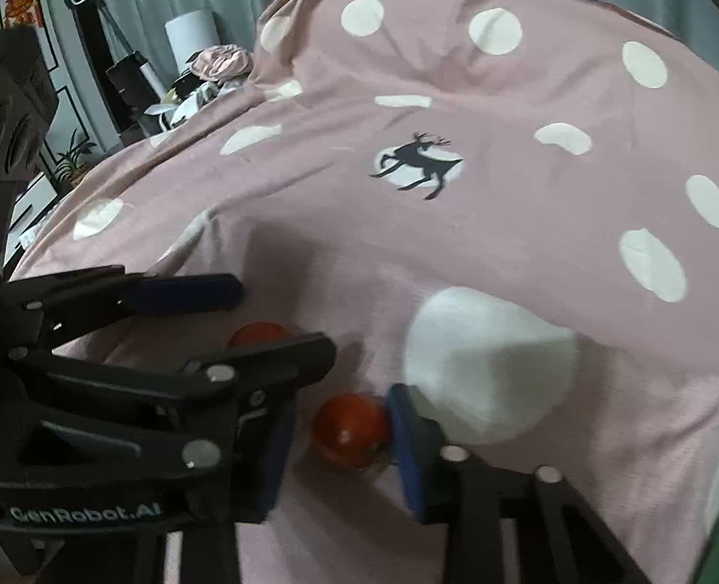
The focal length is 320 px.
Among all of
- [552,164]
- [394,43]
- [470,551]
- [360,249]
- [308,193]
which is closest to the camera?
[470,551]

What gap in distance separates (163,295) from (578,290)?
0.21 m

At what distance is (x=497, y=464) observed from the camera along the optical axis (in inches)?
3.99

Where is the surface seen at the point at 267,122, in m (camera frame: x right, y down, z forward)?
(-0.103, -0.198, 0.323)

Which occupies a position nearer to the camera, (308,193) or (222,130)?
(308,193)

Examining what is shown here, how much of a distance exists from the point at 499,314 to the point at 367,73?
424 millimetres

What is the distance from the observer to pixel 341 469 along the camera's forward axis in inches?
4.22

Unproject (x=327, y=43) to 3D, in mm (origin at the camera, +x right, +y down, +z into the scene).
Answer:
(-44, -383, 379)

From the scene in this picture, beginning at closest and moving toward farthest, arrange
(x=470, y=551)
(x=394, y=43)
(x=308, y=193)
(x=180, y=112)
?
(x=470, y=551)
(x=308, y=193)
(x=394, y=43)
(x=180, y=112)

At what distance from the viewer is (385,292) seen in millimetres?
128

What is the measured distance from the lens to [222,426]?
63 mm

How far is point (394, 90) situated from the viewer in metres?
0.37

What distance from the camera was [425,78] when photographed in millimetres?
352

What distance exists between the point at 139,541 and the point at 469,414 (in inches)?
4.52

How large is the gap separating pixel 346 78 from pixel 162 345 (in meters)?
0.43

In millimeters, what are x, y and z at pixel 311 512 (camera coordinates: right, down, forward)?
(-17, 81, 96)

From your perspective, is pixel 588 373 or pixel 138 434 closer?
pixel 138 434

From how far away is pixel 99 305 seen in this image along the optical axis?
0.10m

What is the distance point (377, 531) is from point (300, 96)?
18.04 inches

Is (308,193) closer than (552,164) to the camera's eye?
Yes

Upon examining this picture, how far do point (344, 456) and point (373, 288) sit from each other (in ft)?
0.22

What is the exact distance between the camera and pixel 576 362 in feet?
0.31

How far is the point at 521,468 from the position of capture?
0.10 meters
